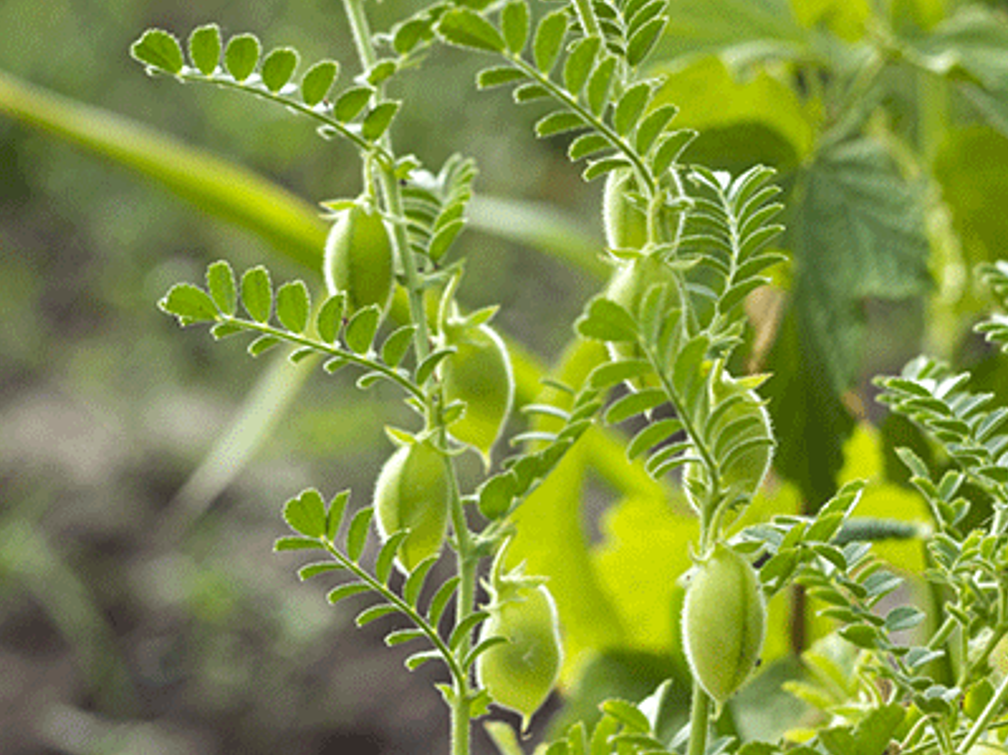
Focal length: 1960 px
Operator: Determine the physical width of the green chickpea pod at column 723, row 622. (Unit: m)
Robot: The true width of the green chickpea pod at column 723, row 622 is 0.01 metres.
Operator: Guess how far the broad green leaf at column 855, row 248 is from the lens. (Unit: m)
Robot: The estimated depth of the broad green leaf at column 855, row 248 from the camera is 0.42 metres.
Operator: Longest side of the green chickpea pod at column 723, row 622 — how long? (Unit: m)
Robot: Physically, the green chickpea pod at column 723, row 622 is about 0.02 metres in length.
